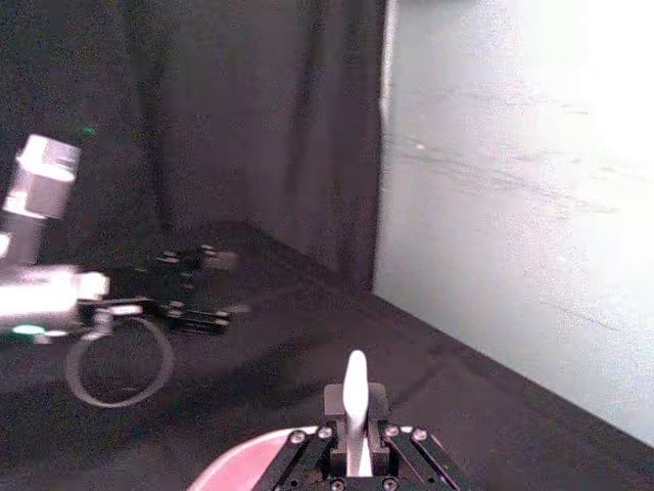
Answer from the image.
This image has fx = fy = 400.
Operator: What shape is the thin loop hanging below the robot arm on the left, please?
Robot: Round, like a ring
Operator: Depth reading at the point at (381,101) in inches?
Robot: 34.1
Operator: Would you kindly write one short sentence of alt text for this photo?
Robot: A gripper holds a white object over a dark surface, with another robot arm at left and a pale wall at right.
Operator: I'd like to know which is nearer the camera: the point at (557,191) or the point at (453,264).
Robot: point at (557,191)
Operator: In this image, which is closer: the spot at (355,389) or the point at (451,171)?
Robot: spot at (355,389)
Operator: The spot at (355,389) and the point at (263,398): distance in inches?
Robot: 12.1
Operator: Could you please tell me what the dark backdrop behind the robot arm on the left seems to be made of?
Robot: Fabric
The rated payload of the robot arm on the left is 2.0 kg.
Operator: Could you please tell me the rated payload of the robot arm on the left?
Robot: 2.0 kg
